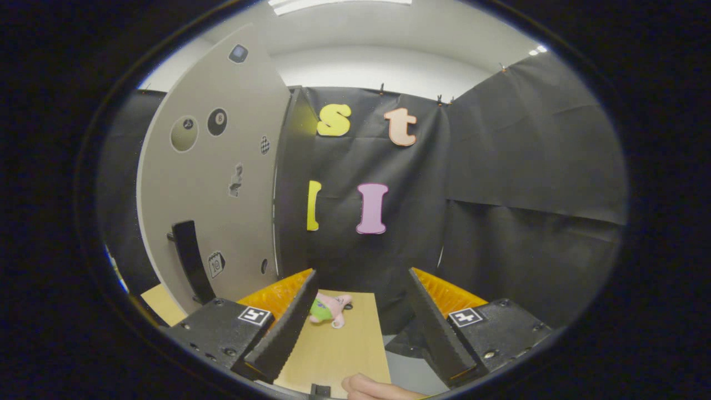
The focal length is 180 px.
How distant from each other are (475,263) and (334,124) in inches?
40.42

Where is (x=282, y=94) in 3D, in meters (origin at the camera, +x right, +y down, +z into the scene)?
(-0.199, -0.313, 0.341)

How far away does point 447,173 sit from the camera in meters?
0.856

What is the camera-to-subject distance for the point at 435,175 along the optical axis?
86.2cm

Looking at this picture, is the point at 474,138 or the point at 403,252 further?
the point at 403,252

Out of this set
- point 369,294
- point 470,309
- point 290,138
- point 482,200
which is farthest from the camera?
point 369,294

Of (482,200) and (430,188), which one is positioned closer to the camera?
(482,200)

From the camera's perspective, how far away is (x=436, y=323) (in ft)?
0.220

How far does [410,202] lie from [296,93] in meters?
0.755

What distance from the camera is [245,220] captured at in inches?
12.22

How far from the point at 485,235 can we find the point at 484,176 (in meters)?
0.276

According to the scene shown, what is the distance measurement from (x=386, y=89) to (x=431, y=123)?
14.91 inches

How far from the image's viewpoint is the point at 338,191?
88.9cm

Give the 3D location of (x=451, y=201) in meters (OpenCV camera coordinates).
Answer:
(0.464, -0.003, 0.830)

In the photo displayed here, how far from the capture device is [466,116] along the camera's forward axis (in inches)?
26.33

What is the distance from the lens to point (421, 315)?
8.9 cm

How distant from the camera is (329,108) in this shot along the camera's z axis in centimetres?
85.0

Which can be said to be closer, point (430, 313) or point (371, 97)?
point (430, 313)

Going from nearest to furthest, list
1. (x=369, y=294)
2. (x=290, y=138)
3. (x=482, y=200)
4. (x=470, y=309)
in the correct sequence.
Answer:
(x=470, y=309) → (x=290, y=138) → (x=482, y=200) → (x=369, y=294)

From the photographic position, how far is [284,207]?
46.5 centimetres

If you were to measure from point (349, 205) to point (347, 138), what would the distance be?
400mm

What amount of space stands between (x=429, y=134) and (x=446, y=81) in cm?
63.4

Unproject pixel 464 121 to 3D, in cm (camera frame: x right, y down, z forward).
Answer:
(51.6, -45.8, 69.4)
